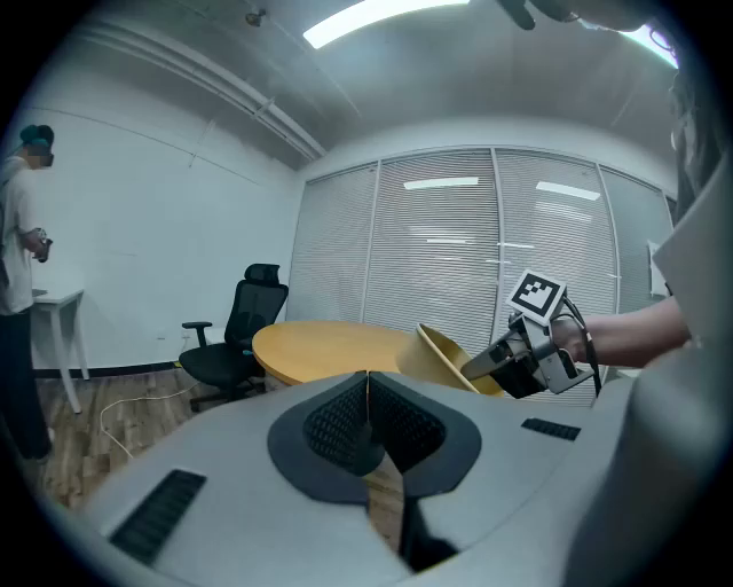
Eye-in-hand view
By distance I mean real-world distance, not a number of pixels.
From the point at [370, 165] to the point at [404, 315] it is 5.7 feet.
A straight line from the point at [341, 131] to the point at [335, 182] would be 3.3 feet long.
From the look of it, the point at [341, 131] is 6.7 feet from the camera.
